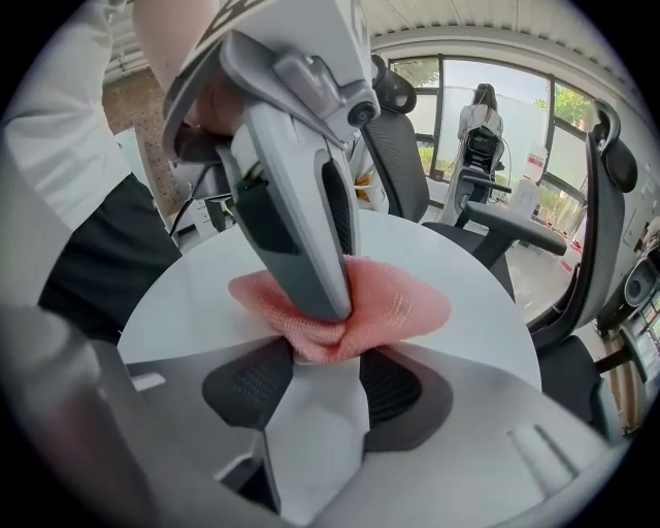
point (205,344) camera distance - 0.109 m
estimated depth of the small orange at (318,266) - No small orange visible
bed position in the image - Can't see any bed
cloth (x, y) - (392,304)
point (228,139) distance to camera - 0.071 m
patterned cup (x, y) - Patterned cup not visible
